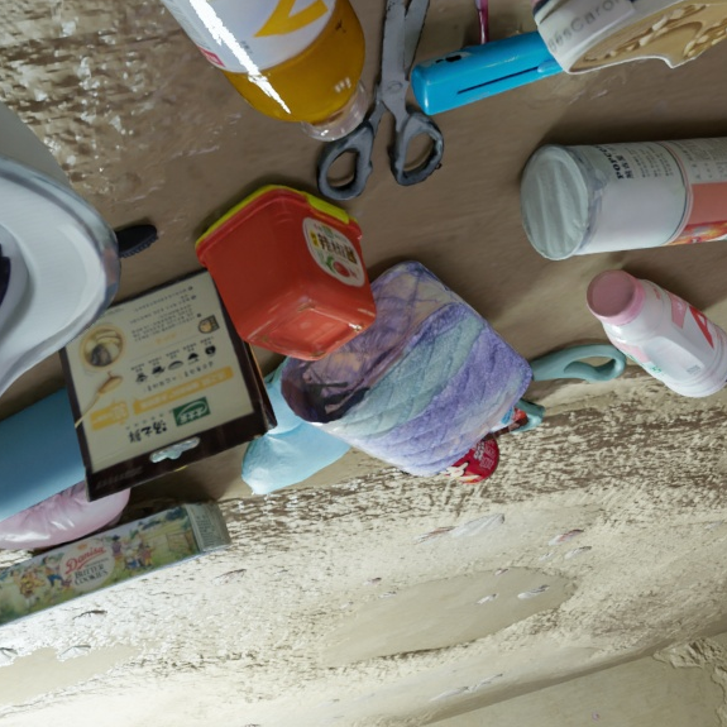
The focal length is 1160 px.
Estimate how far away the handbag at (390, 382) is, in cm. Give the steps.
Edge pixels: (371, 284), (511, 421)
True size ≈ 14.2 cm
Apparent size = sqrt((511 - 371)^2 + (421 - 284)^2) = 196 px
Distance = focal length * true size / apparent size = 1160 * 14.2 / 196 = 84.0 cm
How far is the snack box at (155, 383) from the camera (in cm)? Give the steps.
Edge pixels: (75, 428), (253, 357)
True size ≈ 11.6 cm
Apparent size = sqrt((253 - 75)^2 + (428 - 357)^2) = 192 px
Distance = focal length * true size / apparent size = 1160 * 11.6 / 192 = 70.1 cm
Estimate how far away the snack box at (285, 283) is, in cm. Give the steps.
Edge pixels: (250, 194), (334, 351)
True size ≈ 10.5 cm
Apparent size = sqrt((334 - 250)^2 + (351 - 194)^2) = 178 px
Distance = focal length * true size / apparent size = 1160 * 10.5 / 178 = 68.4 cm
